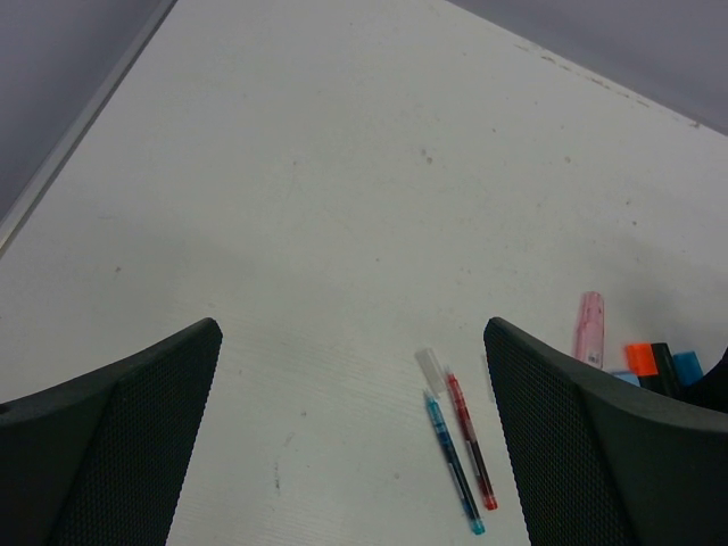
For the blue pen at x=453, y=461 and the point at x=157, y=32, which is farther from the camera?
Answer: the point at x=157, y=32
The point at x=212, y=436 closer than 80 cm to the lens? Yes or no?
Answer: yes
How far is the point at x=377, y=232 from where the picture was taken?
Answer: approx. 43.0 cm
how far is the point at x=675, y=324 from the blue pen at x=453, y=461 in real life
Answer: approx. 30.9 cm
